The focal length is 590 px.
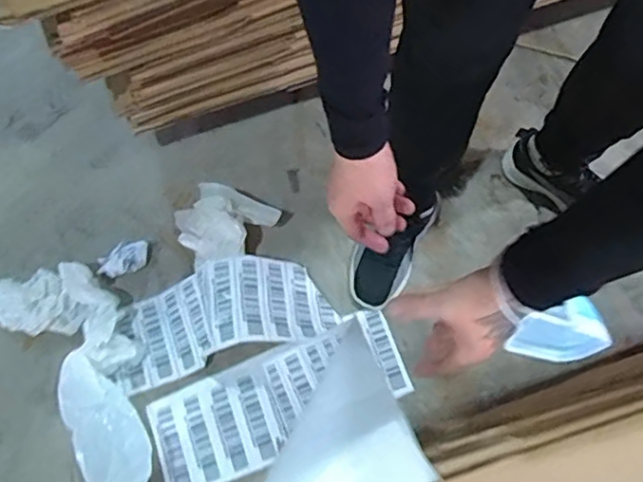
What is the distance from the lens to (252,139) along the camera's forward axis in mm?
1172

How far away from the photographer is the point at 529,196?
1113mm

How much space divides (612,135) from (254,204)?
57.8 centimetres

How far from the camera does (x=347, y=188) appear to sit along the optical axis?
544mm

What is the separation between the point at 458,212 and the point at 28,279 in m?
0.790

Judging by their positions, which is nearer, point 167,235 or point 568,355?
point 568,355

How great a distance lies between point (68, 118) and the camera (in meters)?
1.202

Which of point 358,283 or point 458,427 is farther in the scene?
point 358,283

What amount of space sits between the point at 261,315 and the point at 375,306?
0.209 m

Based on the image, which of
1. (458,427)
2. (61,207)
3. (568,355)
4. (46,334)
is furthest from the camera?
(61,207)

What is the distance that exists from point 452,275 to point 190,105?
0.561m

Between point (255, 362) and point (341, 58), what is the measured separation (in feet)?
2.102

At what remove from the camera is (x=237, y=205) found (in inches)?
40.97

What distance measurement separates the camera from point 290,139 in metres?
1.151

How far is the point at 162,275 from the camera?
1.085m

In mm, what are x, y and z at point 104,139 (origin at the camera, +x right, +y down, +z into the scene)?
(-444, -209, 1189)

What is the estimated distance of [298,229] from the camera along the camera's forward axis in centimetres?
109.7

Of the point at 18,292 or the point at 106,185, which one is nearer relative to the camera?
the point at 18,292

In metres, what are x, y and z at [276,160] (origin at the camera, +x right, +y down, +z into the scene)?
(-0.087, -0.156, 1.143)

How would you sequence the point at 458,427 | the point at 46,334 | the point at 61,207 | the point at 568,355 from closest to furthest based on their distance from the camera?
1. the point at 568,355
2. the point at 458,427
3. the point at 46,334
4. the point at 61,207

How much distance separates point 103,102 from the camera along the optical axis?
1214 mm

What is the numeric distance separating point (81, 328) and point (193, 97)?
0.455 meters

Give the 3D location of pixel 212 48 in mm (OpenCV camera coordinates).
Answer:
(-180, -317, 964)
